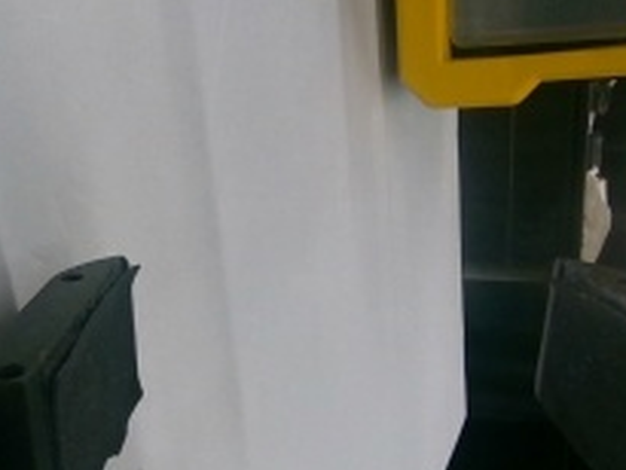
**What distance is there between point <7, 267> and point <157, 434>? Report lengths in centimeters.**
5.4 centimeters

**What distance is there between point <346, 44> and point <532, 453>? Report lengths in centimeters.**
123.1 centimeters

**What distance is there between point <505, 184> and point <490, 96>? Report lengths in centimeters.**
151.8 centimeters

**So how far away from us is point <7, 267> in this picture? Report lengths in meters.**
0.102 meters

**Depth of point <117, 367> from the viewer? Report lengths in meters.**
0.087 meters

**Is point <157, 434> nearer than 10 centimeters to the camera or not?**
no

